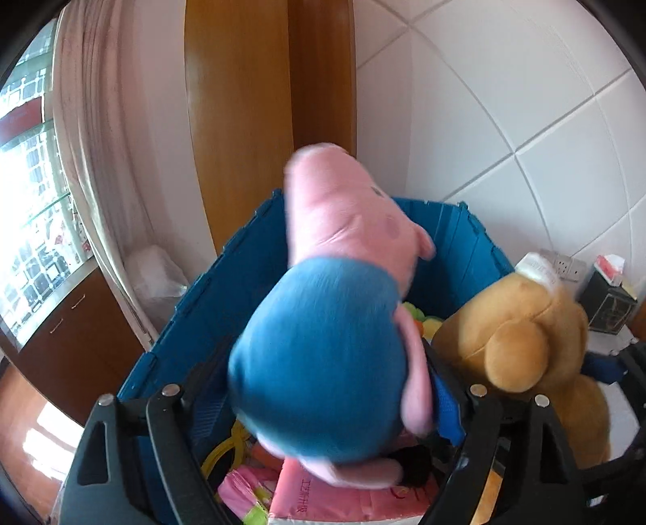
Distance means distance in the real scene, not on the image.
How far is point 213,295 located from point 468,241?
0.421 m

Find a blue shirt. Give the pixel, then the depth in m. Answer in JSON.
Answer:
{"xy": [323, 355], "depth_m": 0.079}

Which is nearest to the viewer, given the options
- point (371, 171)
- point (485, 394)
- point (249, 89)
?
point (485, 394)

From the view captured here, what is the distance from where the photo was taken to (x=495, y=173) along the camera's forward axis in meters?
0.527

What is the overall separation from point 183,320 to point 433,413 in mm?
219

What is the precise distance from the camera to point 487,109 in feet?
1.426

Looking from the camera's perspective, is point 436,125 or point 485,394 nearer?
point 485,394

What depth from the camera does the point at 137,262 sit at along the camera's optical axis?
2.763ft

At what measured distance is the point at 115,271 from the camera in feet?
2.408

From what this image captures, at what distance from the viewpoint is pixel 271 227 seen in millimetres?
424

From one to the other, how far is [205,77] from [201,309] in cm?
58.8

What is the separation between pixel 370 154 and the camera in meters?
0.613

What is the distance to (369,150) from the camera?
609 mm

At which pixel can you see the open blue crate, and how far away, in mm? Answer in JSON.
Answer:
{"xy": [210, 291], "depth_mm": 253}

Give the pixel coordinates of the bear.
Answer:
[521,335]

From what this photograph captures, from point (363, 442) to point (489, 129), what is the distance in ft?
2.396

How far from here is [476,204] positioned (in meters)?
0.598

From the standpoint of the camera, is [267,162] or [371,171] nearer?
[267,162]

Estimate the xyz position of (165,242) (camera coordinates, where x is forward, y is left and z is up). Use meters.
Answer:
(1.058, 0.778, 0.150)

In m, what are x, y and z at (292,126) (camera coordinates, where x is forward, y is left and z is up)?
(0.482, 0.066, 0.323)
